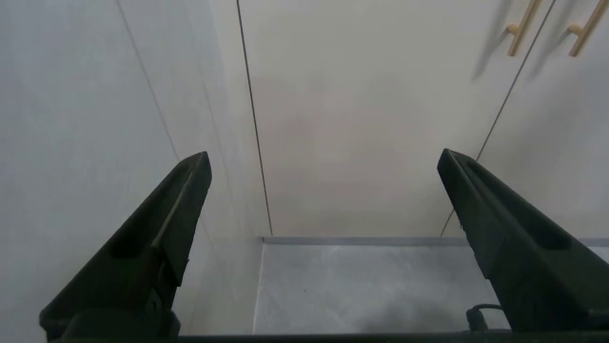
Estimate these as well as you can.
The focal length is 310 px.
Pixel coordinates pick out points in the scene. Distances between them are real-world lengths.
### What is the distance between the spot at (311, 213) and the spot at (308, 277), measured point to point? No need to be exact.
20 centimeters.

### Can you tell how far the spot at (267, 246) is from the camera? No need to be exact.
81 centimeters.

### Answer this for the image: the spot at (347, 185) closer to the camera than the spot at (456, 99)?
No.

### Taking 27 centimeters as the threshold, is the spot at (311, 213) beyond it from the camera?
Yes.

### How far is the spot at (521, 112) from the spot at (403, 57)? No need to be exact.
23 centimeters.

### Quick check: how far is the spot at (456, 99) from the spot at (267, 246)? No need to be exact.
56 centimeters.

